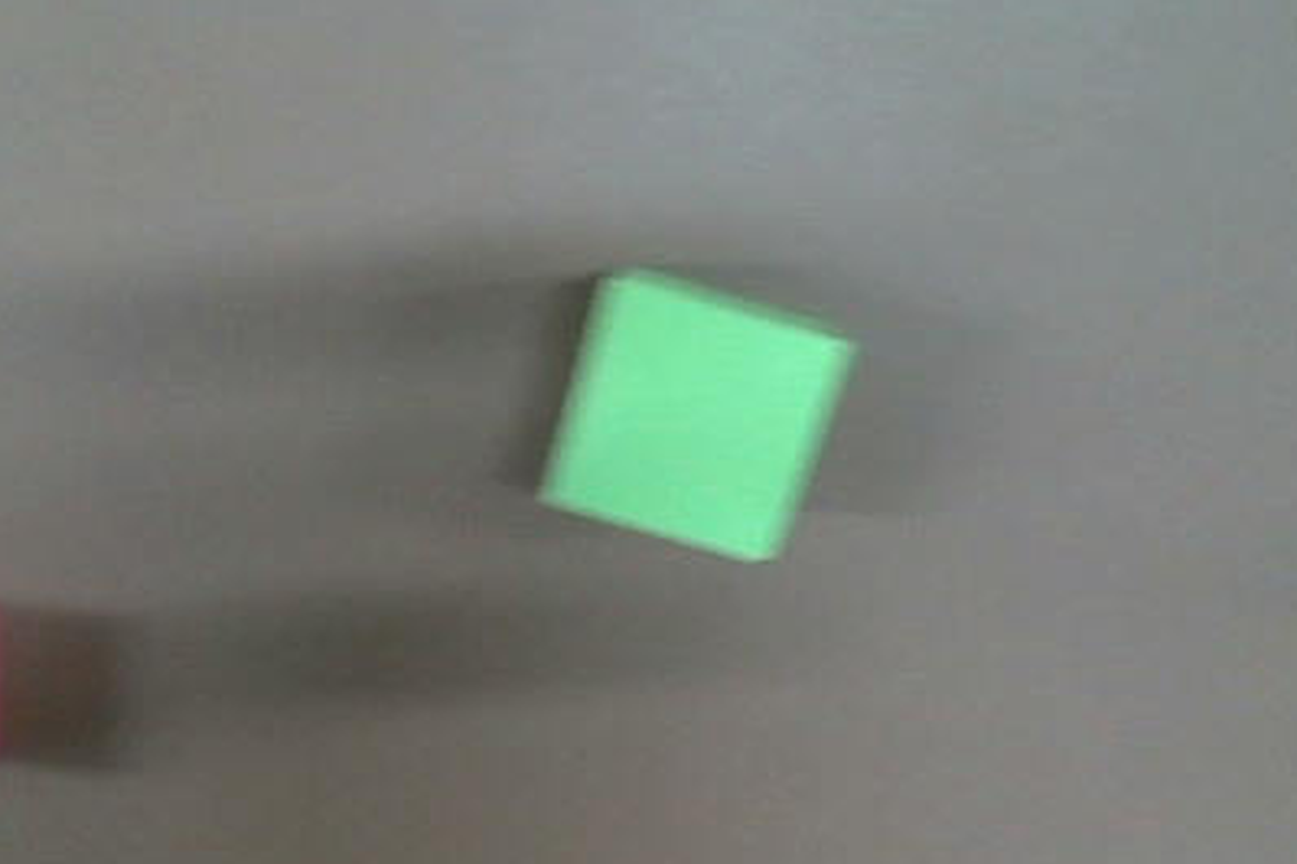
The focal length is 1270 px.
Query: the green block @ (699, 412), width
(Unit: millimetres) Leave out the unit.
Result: 65
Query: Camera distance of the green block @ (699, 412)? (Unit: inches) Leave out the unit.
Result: 13
